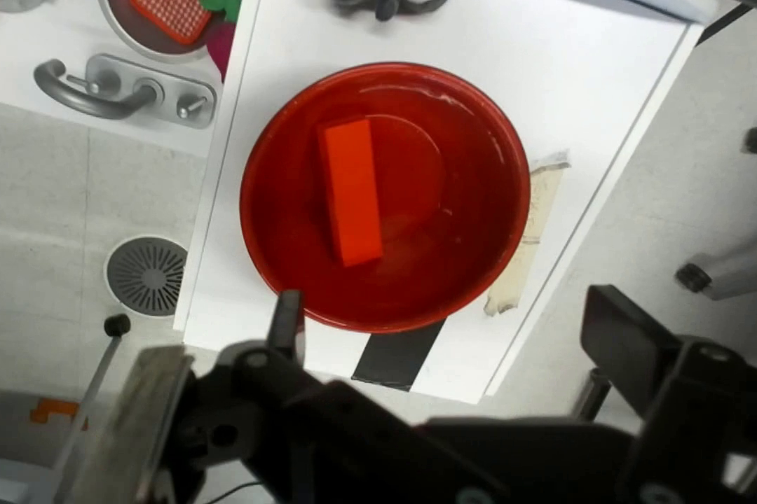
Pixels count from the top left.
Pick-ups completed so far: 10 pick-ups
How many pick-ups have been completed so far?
So far, 10 pick-ups have been completed.
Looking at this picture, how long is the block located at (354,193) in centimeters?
8.5 cm or so.
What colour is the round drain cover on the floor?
The drain cover is grey.
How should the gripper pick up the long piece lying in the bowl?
Close the jaws gently across its narrow sides and lift straight up so it clears the rim.
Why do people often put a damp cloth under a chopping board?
It stops the board from sliding around while they cut.
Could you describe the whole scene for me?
The camera looks down past dark gripper parts at a white surface holding a large round container with an oblong item inside. To the left there is a metal handle on a white panel, and below it a pale floor with a round drain.
